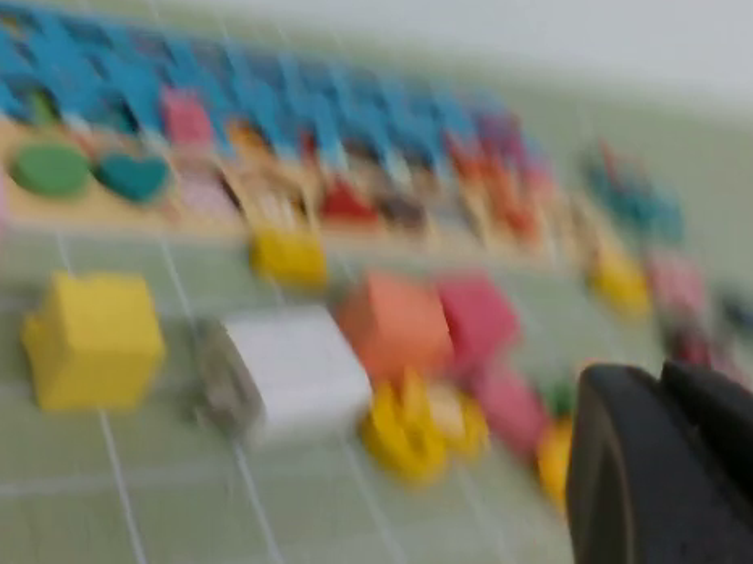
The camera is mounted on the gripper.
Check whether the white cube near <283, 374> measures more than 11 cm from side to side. No
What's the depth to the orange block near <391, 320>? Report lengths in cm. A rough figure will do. It's 40 cm away.
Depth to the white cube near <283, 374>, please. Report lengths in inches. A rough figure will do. Close to 14 in.
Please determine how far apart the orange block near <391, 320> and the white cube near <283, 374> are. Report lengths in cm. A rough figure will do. They're about 6 cm apart.
